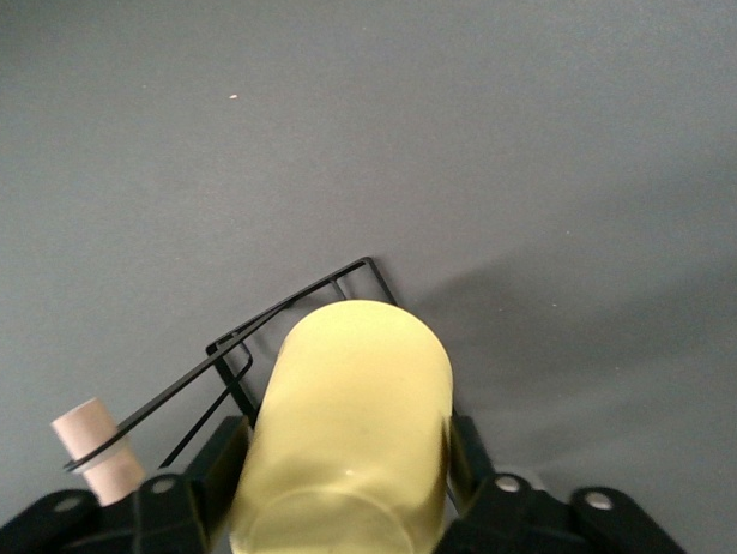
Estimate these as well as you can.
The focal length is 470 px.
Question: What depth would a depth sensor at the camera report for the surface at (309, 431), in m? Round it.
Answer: 0.13

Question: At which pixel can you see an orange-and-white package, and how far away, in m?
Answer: Can't see any orange-and-white package.

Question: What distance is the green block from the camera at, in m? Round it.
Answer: No green block in view.

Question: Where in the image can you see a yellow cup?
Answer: (348, 409)

